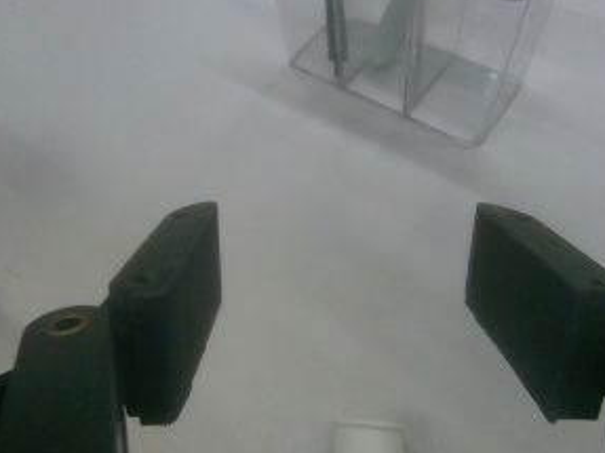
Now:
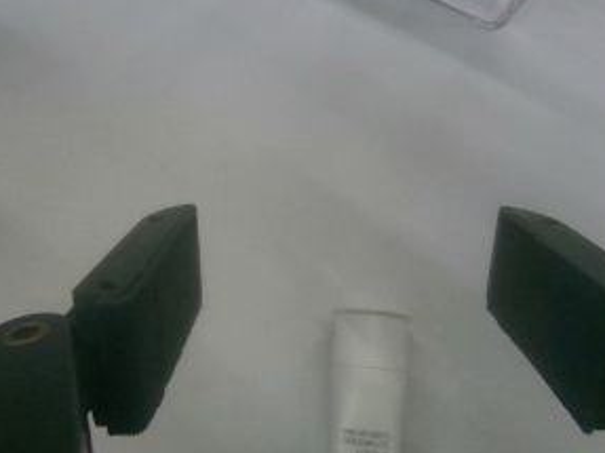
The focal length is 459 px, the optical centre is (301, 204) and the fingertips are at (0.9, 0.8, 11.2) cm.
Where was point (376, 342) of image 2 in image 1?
[375, 450]
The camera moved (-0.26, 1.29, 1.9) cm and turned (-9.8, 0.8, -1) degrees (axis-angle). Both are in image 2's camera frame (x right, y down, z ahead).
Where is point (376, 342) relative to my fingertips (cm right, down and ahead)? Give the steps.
Match in image 1: (375, 450)
Lens distortion: small
Corrected for the turn = (375, 450) rotated by (9.8, -0.8, 1) degrees = (360, 357)
Parallax in x = 360 - 376 = -16 px
Pixels from centre = 360 - 301 = 59 px
Depth = (focal length * move right - pixels from centre * move ahead) / parallax = (459 * (-0.26) - 59 * 1.9) / (-16) = (-119.34 - 112.1) / (-16) = -231.44 / (-16) = 14.5 cm
Right of the camera = (x - centre x) * depth / focal length = (376 - 301) * 14.5 / 459 = 2.4 cm
Down from the camera = (y - centre y) * depth / focal length = (342 - 204) * 14.5 / 459 = 4.4 cm
Offset = (right, down, depth) - fingertips = (2.4, 4.4, 14.5) - (0.9, 0.8, 11.2) = (1.5, 3.6, 3.3) cm
If I closed now, would that point be between the fingertips? no
